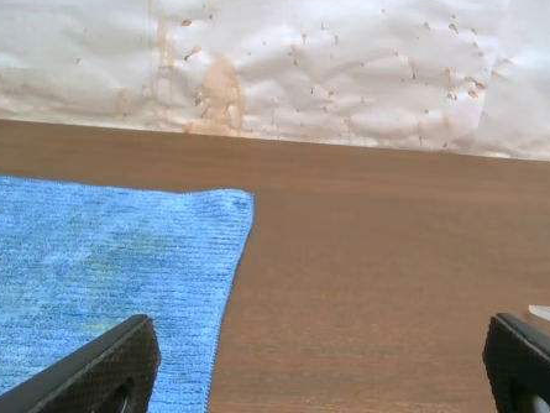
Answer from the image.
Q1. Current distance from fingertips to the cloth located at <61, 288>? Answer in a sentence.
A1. The cloth located at <61, 288> lies roughly 30.2 centimeters from the fingertips.

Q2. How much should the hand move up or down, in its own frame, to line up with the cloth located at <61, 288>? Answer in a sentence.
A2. The up/down move of the end effector in its own frame that lines it up with the cloth located at <61, 288> is 13.7 centimeters down.

